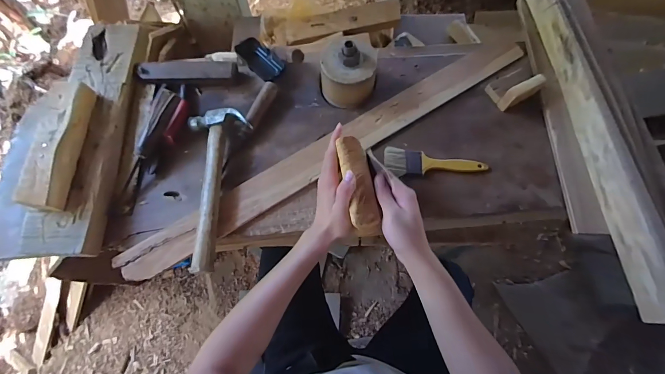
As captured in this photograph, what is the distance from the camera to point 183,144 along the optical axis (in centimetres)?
58.3

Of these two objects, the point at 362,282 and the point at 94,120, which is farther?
the point at 362,282

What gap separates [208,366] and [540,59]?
795mm

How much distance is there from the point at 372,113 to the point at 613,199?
0.414m

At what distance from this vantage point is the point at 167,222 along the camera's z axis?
537 mm

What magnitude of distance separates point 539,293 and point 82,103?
1490mm

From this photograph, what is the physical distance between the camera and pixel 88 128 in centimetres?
55.2

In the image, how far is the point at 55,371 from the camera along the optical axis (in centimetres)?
135.3

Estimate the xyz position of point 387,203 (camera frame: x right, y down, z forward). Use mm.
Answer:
(78, 23, 453)

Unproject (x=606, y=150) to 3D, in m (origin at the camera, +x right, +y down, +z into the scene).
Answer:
(0.449, -0.060, 0.528)

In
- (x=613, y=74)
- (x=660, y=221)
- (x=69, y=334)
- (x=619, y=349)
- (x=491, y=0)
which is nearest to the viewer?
(x=660, y=221)

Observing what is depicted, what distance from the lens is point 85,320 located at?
4.333ft

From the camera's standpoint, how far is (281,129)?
1.952 ft

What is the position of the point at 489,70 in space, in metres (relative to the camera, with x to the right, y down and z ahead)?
(0.309, -0.230, 0.633)

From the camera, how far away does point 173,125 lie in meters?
0.583

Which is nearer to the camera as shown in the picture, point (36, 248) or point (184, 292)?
point (36, 248)

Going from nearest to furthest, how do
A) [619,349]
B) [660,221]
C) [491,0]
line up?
[660,221] < [619,349] < [491,0]

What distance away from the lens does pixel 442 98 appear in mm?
613

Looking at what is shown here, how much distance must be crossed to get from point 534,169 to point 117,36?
0.827 metres

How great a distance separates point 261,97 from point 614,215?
0.619 m

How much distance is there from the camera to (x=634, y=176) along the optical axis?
49.9 cm

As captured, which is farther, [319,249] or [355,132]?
[355,132]

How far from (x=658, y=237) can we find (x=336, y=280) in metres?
0.927
